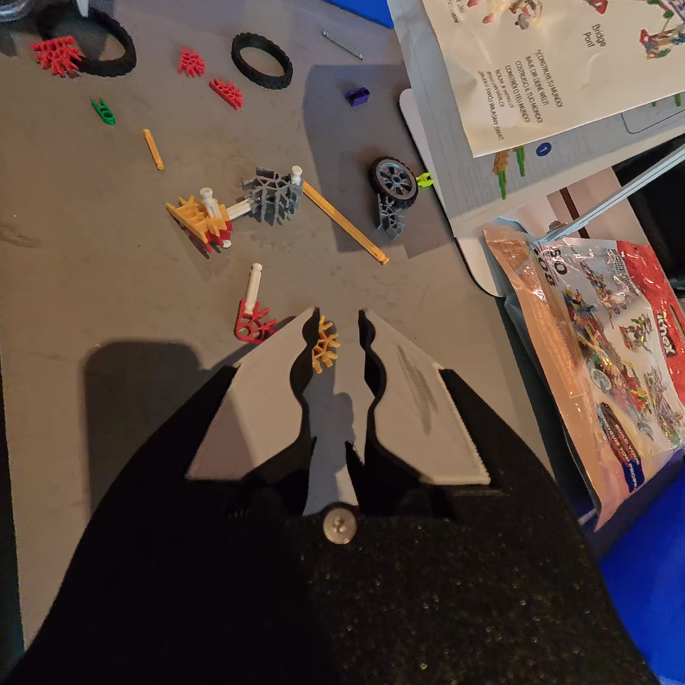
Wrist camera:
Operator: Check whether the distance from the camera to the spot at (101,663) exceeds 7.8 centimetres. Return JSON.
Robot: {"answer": false}
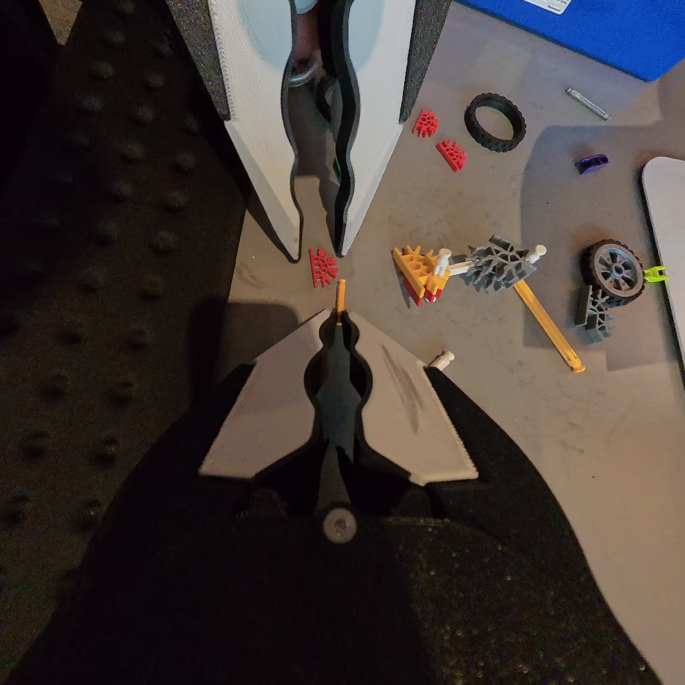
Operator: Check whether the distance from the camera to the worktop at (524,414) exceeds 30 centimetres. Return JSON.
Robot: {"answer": false}
